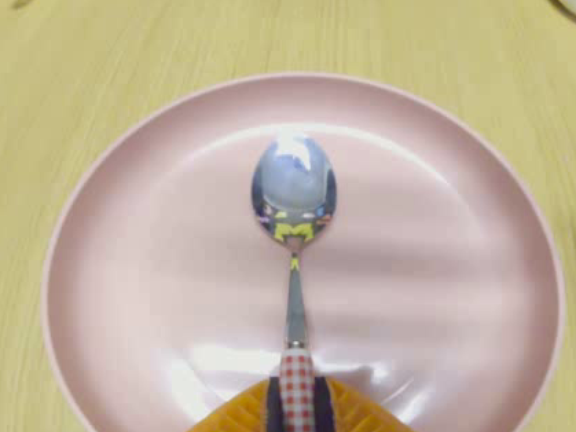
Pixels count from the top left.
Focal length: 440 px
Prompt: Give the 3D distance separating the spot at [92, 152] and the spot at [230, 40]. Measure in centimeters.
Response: Roughly 11.8 centimetres in a straight line.

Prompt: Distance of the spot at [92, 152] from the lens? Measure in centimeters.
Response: Approximately 20.8 centimetres.

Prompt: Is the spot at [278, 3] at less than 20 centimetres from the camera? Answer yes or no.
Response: No.

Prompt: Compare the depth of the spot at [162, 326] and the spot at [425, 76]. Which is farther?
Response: The spot at [425, 76], I'd say.

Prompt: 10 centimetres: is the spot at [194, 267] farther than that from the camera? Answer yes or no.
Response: Yes.

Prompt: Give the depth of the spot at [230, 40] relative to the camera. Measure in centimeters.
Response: About 25.4 centimetres from the camera.

